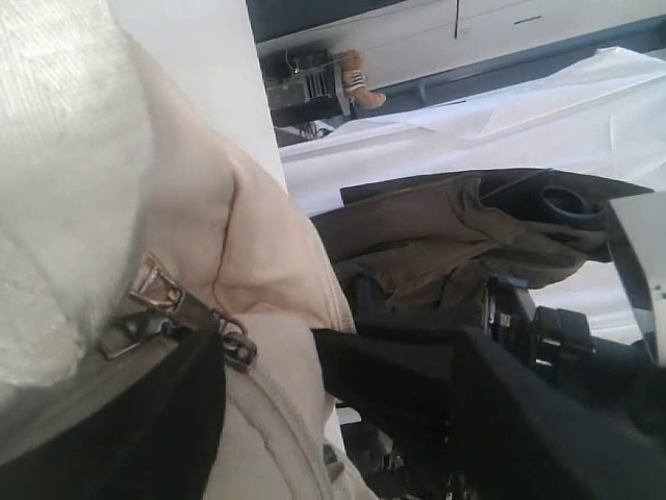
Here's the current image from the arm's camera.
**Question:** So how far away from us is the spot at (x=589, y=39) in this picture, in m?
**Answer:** 2.748 metres

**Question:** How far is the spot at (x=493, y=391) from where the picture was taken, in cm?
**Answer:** 9.3 centimetres

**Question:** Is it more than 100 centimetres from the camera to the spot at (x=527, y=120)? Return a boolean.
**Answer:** True

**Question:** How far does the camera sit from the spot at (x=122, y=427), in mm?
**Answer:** 77 millimetres

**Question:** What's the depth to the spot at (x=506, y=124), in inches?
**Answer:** 86.0 inches

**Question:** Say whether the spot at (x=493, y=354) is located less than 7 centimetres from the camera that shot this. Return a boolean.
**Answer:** False

